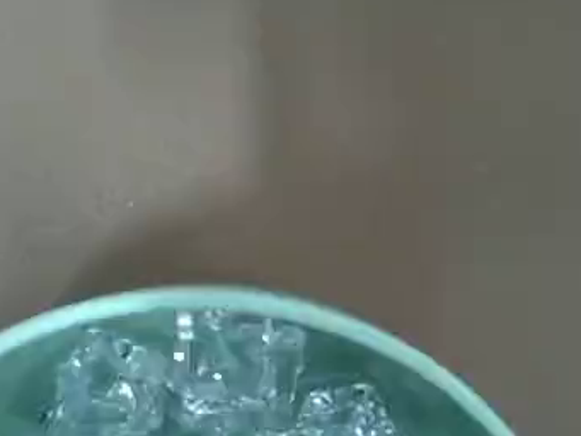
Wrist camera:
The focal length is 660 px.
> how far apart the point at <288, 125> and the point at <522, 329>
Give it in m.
0.07 m
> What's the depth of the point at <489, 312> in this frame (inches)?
6 in
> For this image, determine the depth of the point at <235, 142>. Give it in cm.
15 cm
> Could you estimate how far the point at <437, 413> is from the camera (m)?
0.13 m
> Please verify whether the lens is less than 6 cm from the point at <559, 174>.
No
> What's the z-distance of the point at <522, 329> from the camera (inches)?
6 in
